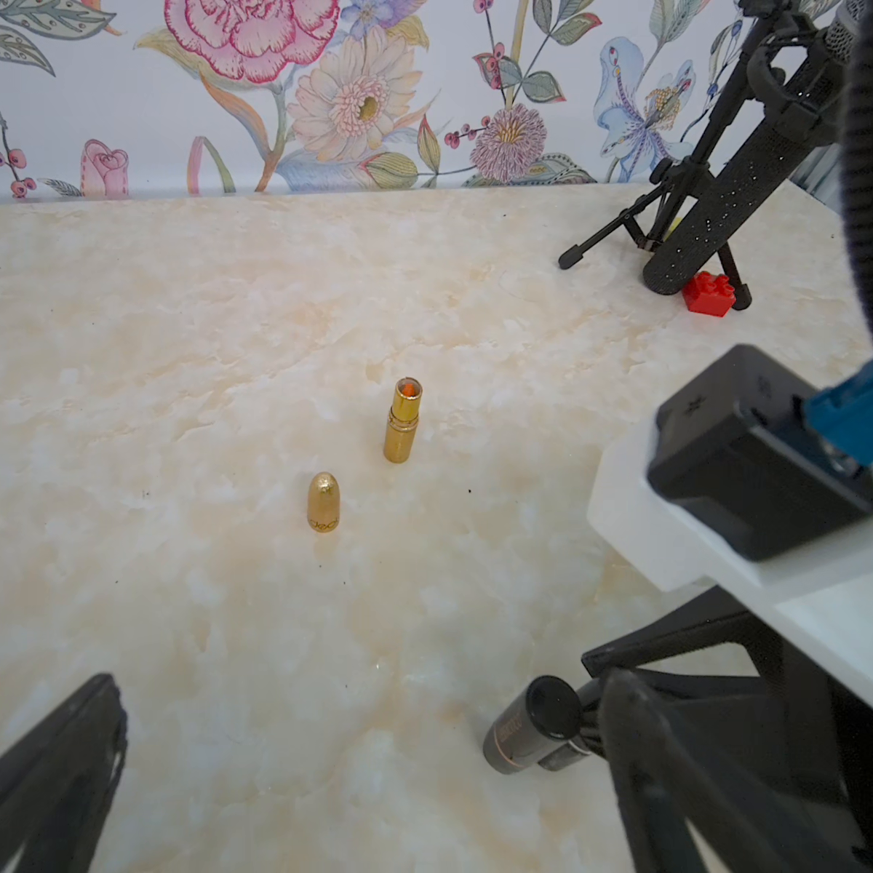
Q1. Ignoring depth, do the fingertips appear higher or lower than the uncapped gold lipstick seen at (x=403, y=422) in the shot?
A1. In the shot, the fingertips appear lower than the uncapped gold lipstick seen at (x=403, y=422).

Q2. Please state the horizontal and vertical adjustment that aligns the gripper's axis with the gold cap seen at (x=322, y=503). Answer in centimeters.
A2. You'd move 2.3 cm left and 7.1 cm down.

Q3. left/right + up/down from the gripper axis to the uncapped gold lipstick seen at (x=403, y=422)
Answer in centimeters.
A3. Go 2.4 cm right and 4.4 cm down.

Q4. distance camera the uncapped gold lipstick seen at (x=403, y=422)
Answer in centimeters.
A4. Approximately 29.6 cm.

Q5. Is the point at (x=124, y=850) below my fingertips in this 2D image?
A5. Yes.

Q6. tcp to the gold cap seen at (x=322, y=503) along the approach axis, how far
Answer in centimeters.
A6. Looks like 16.2 cm.

